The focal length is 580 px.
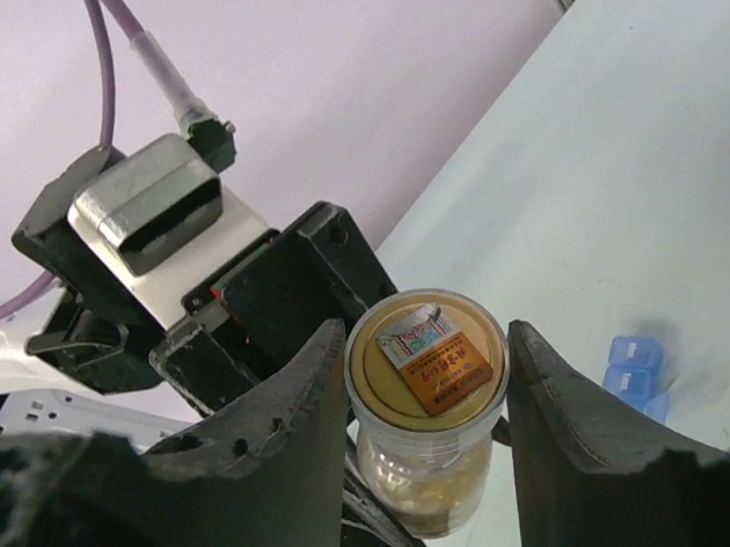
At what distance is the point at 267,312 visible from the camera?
245 millimetres

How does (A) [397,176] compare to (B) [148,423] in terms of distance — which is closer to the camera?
(B) [148,423]

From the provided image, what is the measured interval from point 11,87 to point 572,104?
0.656 metres

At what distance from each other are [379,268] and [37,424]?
40.3cm

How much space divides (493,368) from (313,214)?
0.446 feet

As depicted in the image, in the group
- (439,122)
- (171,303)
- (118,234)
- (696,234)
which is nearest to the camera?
(118,234)

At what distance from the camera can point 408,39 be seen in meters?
0.831

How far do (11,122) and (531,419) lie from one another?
2.438 feet

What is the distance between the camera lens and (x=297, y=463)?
76mm

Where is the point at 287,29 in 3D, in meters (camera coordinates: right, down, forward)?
(-0.097, -0.315, 0.761)

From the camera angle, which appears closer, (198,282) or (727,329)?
(198,282)

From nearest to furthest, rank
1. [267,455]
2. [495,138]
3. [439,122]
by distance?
[267,455] < [495,138] < [439,122]

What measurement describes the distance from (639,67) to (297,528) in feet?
2.505

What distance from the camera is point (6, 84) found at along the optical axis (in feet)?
2.188

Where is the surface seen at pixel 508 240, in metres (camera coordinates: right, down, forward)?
(0.173, -0.040, 0.686)

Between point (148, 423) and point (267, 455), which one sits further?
point (148, 423)

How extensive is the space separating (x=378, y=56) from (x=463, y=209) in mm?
252

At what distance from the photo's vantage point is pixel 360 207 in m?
0.898

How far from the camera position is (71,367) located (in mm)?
359

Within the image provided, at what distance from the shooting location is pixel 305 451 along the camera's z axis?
81mm

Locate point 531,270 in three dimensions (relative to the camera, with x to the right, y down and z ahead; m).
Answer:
(0.186, -0.004, 0.634)

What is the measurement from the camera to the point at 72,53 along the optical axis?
68.1 centimetres

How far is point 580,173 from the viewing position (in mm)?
660
